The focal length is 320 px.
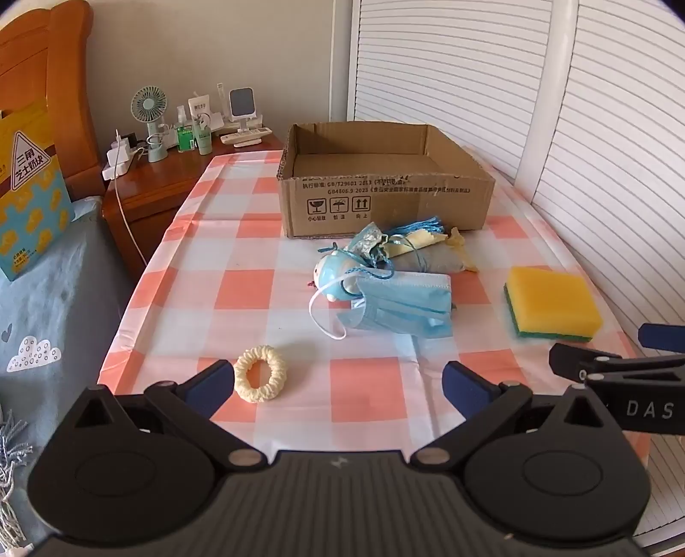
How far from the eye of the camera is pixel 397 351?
257 mm

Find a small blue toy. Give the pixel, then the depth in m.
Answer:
(334, 278), 0.266 m

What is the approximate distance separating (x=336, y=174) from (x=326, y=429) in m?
0.38

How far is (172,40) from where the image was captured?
639 millimetres

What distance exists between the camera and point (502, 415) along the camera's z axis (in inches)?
2.79

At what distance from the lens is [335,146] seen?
52.1cm

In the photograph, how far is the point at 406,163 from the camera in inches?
20.07

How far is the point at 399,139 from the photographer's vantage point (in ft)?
1.71

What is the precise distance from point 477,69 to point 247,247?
23.95 inches

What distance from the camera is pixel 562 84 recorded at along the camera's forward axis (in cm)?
34.3

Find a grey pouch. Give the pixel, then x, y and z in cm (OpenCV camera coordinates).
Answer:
(432, 261), at (8.6, -2.4, 28.3)

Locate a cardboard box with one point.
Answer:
[385,201]

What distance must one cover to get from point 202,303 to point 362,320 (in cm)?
16.7

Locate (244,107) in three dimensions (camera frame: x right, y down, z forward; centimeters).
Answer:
(-24.7, -47.0, 71.3)

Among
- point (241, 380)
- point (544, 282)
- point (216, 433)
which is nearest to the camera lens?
point (216, 433)

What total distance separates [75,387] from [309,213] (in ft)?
1.39

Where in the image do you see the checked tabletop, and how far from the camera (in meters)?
[257, 300], 0.298 meters

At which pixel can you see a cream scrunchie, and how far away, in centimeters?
(260, 379), 23.6 centimeters

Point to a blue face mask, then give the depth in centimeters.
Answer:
[402,308], 23.1 centimeters

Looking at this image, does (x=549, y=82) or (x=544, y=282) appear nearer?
(x=544, y=282)

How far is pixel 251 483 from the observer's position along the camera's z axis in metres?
0.05

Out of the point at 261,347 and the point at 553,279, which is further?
the point at 553,279

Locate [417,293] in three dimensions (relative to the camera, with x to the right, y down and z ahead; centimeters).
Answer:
(6.3, 0.5, 25.4)
